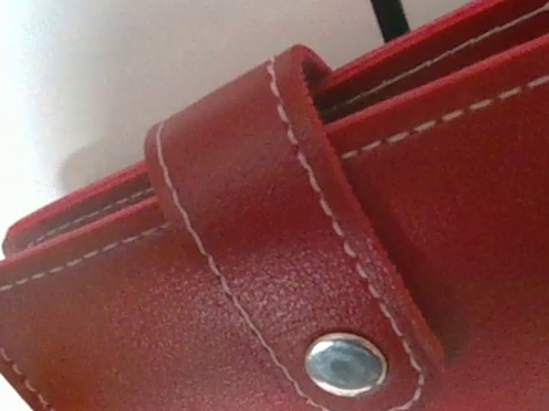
camera-to-spot at (432, 119) distance: 6.1 cm.
the silver snap @ (346, 364) vs the spot at (66, 87) farther: The spot at (66, 87).
the spot at (298, 118) distance from viewpoint: 6.2 cm.
the spot at (406, 220) distance to camera: 6.6 cm.
direct distance the silver snap @ (346, 364)–the spot at (26, 179): 6.9 cm.
